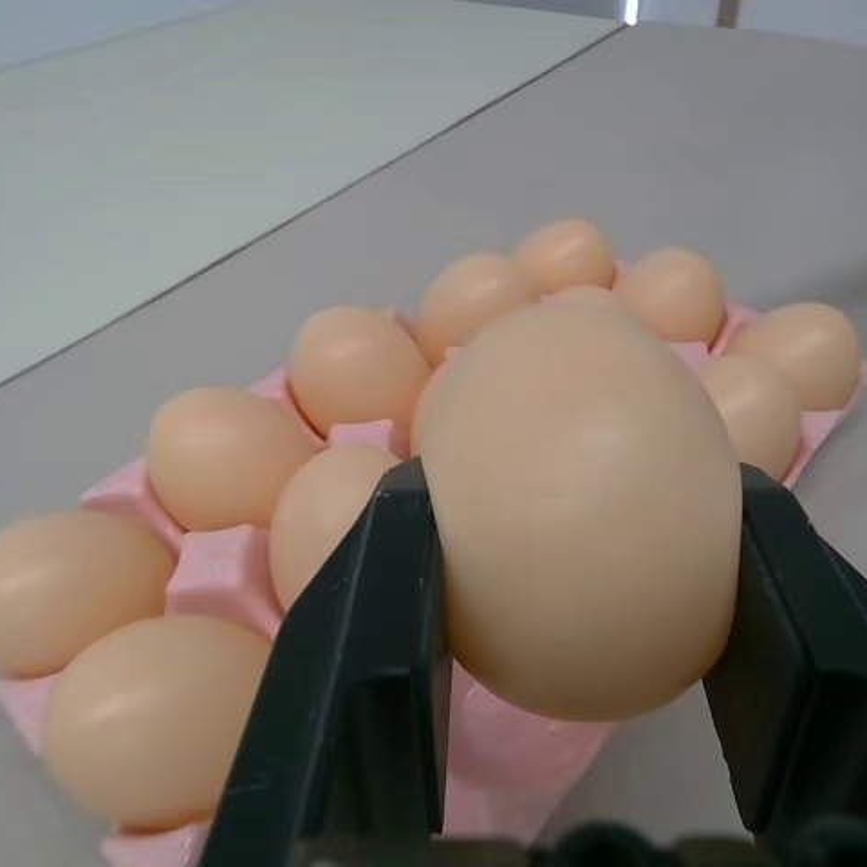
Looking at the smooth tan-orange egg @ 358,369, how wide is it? ~4 centimetres
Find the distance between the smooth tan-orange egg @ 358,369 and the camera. ~20 centimetres
